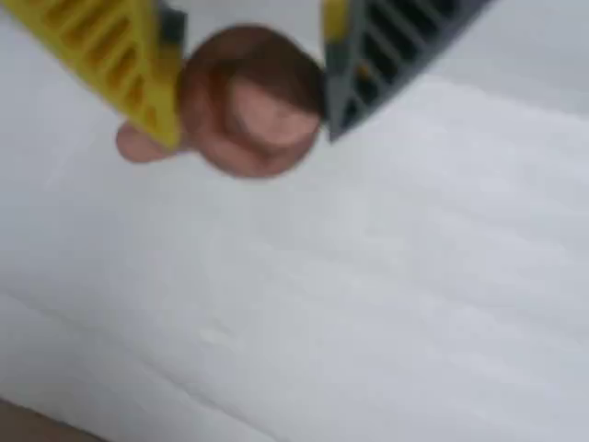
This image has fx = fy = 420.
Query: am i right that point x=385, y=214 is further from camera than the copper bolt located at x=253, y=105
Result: Yes.
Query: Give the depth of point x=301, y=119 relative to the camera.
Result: Roughly 9.2cm.
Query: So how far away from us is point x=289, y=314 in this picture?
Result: Roughly 24.6cm.
